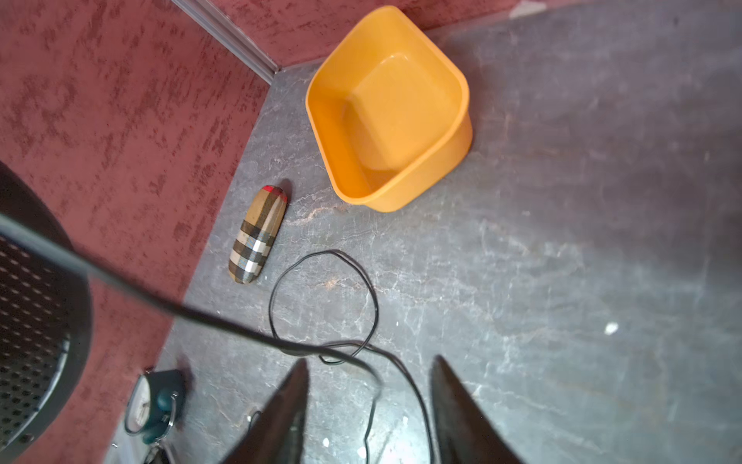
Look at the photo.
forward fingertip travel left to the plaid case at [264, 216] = 324 mm
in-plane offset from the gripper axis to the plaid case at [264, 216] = left 161 mm / down 91 mm
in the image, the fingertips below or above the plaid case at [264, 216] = below
